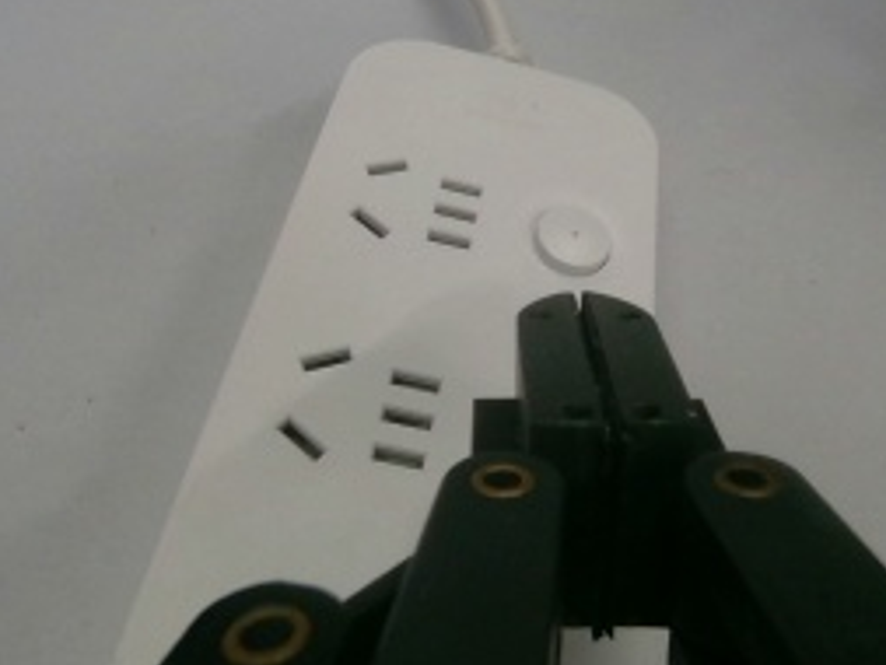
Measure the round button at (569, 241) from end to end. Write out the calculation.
True size ≈ 1.3 cm
Edge pixels: (537, 241), (607, 241)
Size in pixels = 607 − 537 = 70 px
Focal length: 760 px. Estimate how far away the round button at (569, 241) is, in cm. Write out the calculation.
Depth = focal length × true size ÷ size in pixels = 760 × 1.3 ÷ 70 = 14.1 cm
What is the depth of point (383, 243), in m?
0.132
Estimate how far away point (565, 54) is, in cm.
21.9
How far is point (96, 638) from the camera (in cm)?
11.8
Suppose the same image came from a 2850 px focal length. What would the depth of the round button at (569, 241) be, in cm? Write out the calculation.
Depth = focal length × true size ÷ size in pixels = 2850 × 1.3 ÷ 70 = 52.9 cm
